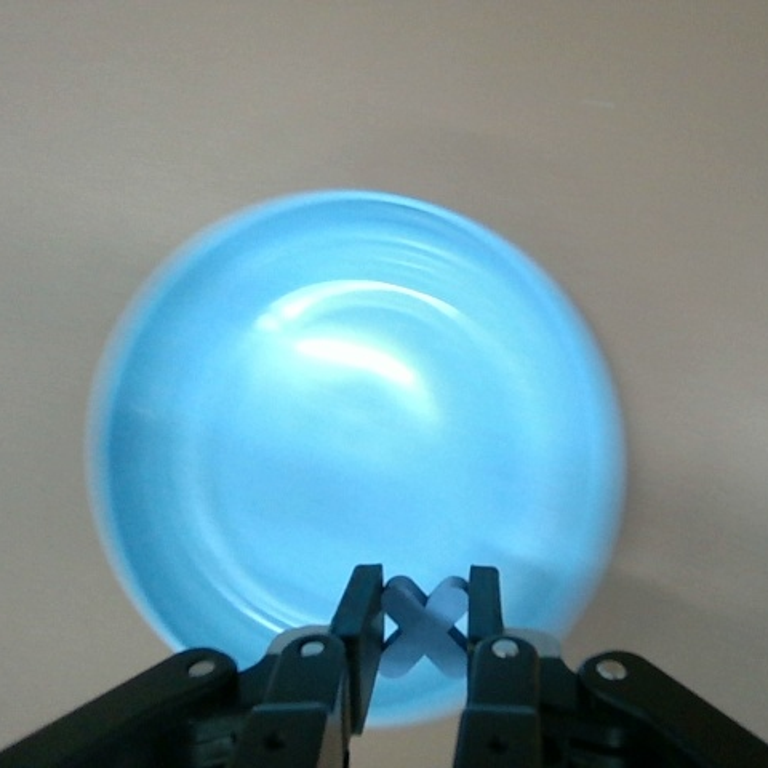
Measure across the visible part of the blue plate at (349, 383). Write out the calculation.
Physical size: about 20.7 cm
Opposite edges: (91, 448), (613, 395)
Size in pixels = sqrt((613 - 91)^2 + (448 - 395)^2) = 525 px
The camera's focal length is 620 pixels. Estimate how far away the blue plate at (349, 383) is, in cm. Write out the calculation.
Distance from the camera = focal length * physical size / size in pixels = 620 * 20.7 / 525 = 24.4 cm
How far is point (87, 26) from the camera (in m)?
0.272
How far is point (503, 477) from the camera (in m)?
0.243
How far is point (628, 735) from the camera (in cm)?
10.0
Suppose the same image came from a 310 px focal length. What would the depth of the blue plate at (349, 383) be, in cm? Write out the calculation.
Distance from the camera = focal length * physical size / size in pixels = 310 * 20.7 / 525 = 12.2 cm
